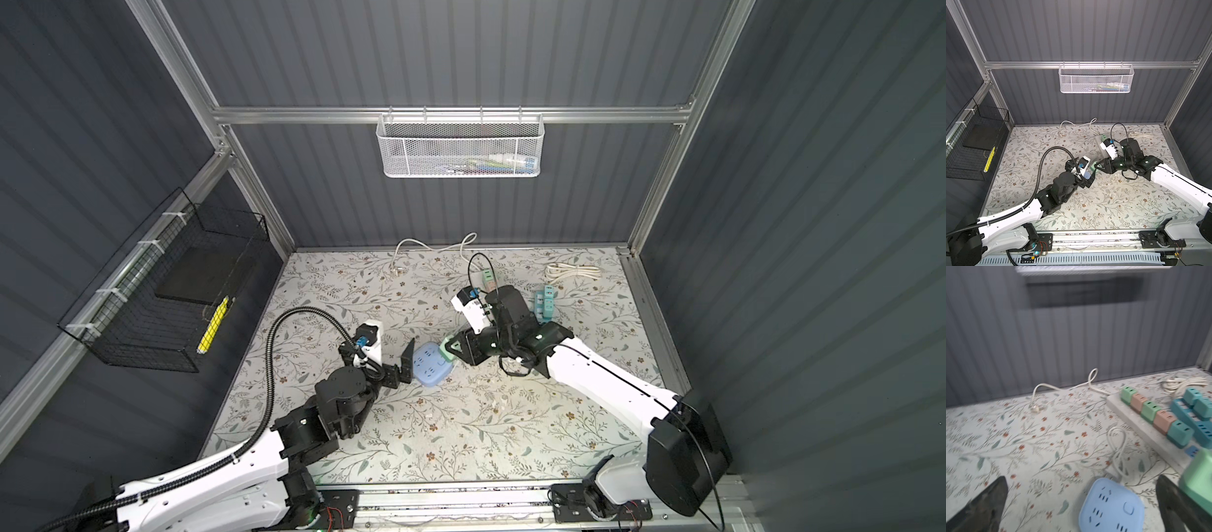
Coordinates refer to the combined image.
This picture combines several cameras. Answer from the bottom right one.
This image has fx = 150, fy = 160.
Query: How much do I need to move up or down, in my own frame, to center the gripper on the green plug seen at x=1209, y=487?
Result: down 3.1 cm
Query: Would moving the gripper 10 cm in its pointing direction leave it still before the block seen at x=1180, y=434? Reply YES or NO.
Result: YES
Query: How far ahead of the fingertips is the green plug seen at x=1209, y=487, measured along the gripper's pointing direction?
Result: 1.9 cm
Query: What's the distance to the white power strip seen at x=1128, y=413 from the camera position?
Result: 44.0 cm
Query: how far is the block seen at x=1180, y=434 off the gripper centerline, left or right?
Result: right 21.9 cm
